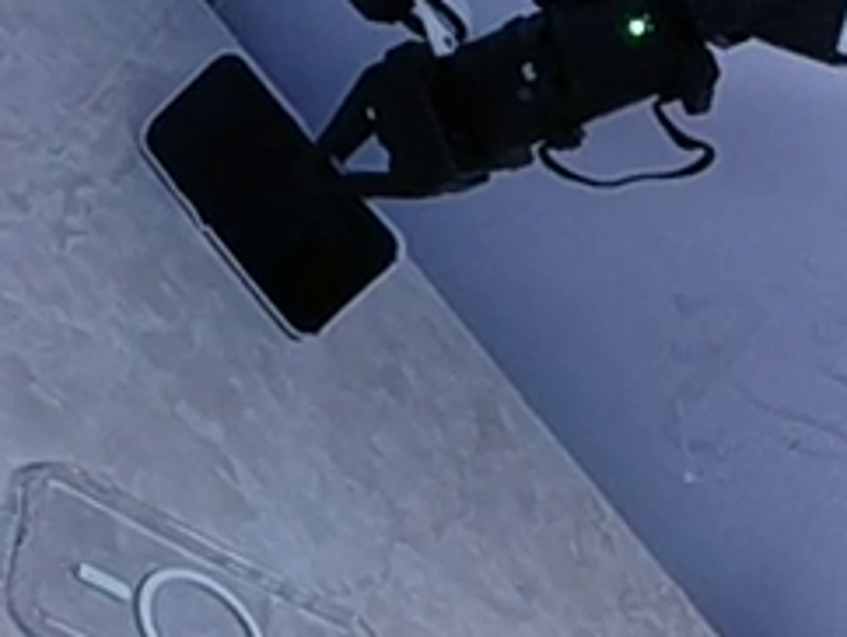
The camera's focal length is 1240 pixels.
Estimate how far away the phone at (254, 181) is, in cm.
65.9
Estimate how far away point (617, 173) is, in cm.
84.6
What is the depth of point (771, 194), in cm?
80.1
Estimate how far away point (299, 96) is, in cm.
94.7
